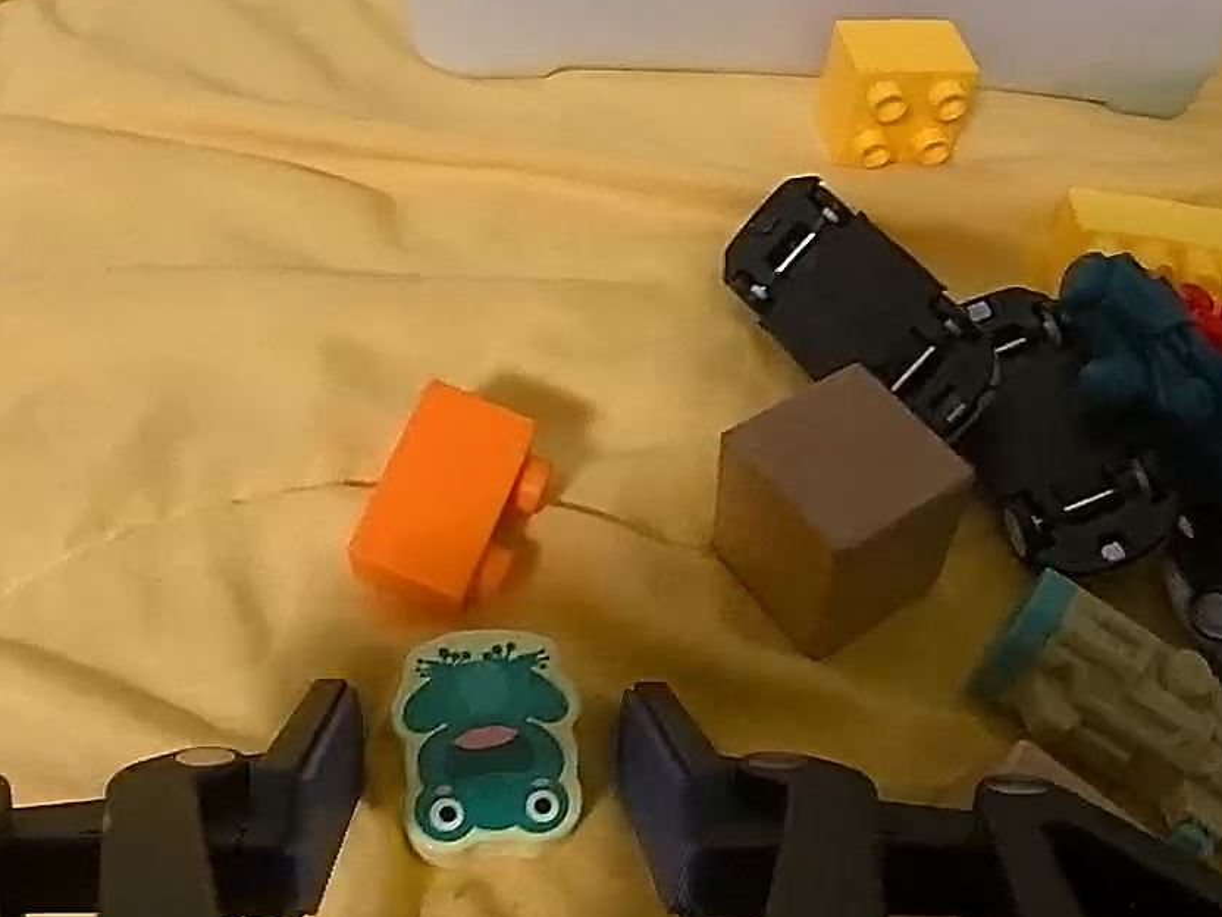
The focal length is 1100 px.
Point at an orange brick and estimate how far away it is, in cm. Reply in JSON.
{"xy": [444, 488], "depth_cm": 17.0}
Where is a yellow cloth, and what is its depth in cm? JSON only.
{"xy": [77, 244], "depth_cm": 22.0}
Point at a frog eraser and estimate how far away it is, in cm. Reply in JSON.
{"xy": [486, 739], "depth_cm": 14.5}
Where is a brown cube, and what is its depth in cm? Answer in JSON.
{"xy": [836, 507], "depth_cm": 15.6}
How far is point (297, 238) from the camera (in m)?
0.227
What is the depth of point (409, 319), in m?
0.210
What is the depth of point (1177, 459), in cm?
16.9
